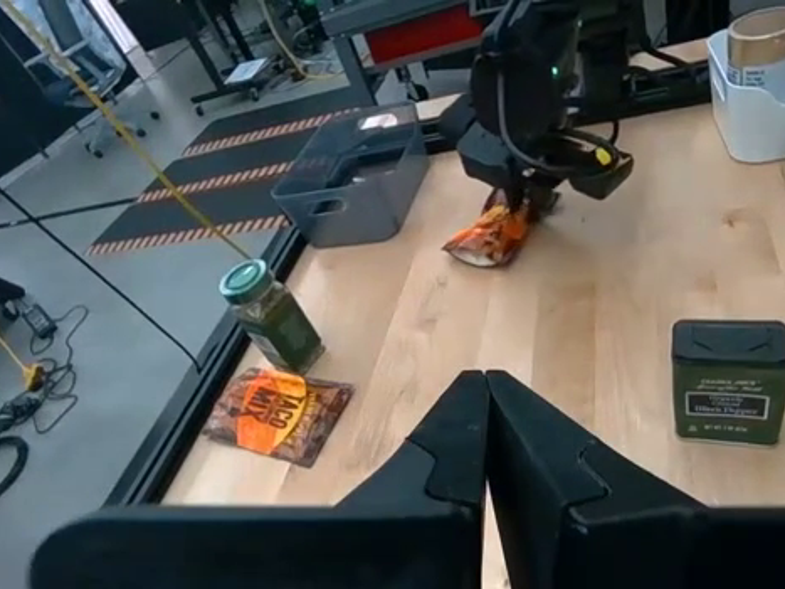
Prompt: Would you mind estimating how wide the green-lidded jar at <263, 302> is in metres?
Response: 0.051

